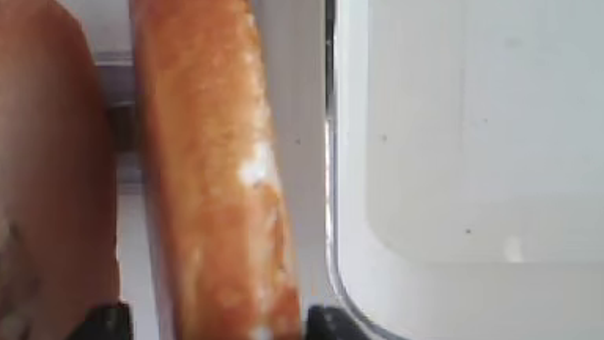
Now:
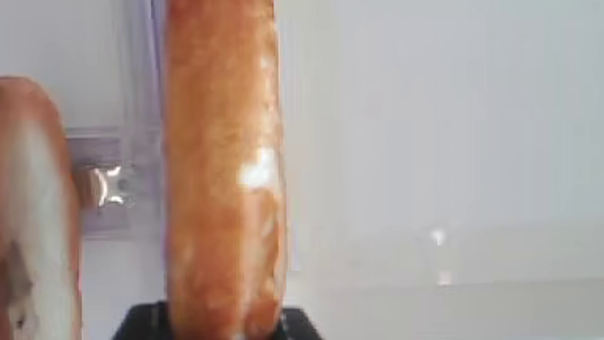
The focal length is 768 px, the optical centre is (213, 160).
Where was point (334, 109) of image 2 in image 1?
[455, 30]
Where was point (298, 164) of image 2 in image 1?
[400, 103]
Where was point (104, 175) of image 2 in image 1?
hidden
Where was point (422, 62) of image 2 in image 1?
out of view
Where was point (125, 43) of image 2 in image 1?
out of view
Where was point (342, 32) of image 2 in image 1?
out of view
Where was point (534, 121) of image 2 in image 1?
out of view
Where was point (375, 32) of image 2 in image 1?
out of view
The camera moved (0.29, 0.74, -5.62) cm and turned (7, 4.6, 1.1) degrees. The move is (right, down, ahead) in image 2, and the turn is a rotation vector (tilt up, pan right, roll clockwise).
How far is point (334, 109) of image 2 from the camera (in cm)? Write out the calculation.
Same point in image 1: (455, 30)
Lens distortion: small
Corrected for the turn = (455, 30) rotated by (-7, -4.6, -1.1) degrees = (384, 123)
Shift in x = 384 − 334 = 50 px
Pixels from centre = 384 − 213 = 171 px
Depth = (focal length × move right − pixels from centre × move ahead) / shift = (768 × 0.29 − 171 × (-5.62)) / 50 = (222.72 − (-961.02)) / 50 = 1183.74 / 50 = 23.7 cm
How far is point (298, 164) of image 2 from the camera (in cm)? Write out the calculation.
Same point in image 1: (400, 103)
Lens distortion: small
Corrected for the turn = (400, 103) rotated by (-7, -4.6, -1.1) degrees = (335, 194)
Shift in x = 335 − 298 = 37 px
Pixels from centre = 335 − 213 = 122 px
Depth = (focal length × move right − pixels from centre × move ahead) / shift = (768 × 0.29 − 122 × (-5.62)) / 37 = (222.72 − (-685.64)) / 37 = 908.36 / 37 = 24.6 cm
